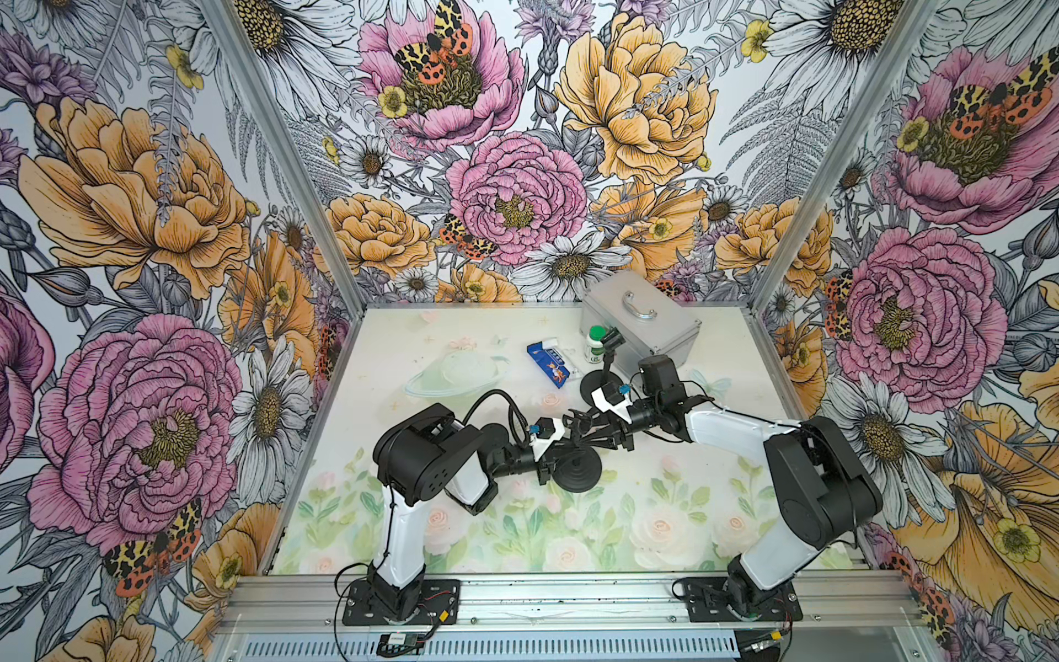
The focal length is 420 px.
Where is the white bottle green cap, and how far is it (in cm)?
(593, 352), 107.2 cm
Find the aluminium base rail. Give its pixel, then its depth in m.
(629, 603), 0.768 m
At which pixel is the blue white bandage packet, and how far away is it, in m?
(547, 353), 1.079 m
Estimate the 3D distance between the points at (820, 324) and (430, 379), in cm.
96.7
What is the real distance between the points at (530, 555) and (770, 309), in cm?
95.1
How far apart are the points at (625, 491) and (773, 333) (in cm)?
67.7
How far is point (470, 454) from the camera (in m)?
0.59
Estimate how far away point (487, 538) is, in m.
0.83
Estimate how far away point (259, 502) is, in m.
0.84
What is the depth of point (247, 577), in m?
0.80
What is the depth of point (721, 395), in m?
1.04
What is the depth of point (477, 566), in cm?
79.7
